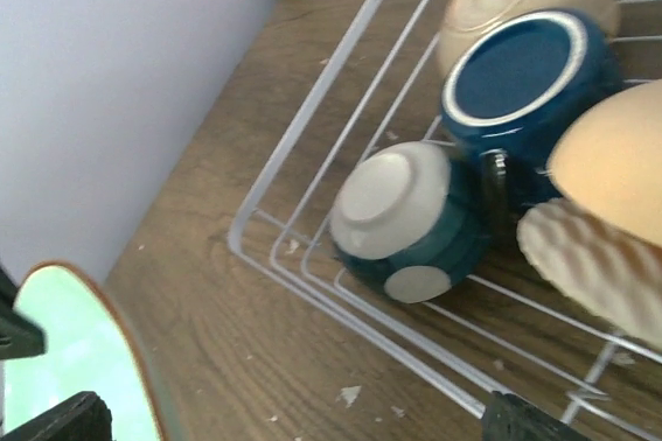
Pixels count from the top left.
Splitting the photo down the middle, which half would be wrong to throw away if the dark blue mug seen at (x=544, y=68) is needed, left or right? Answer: right
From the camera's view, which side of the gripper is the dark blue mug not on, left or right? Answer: left
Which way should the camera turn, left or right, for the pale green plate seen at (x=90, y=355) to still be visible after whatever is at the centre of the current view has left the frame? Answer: left
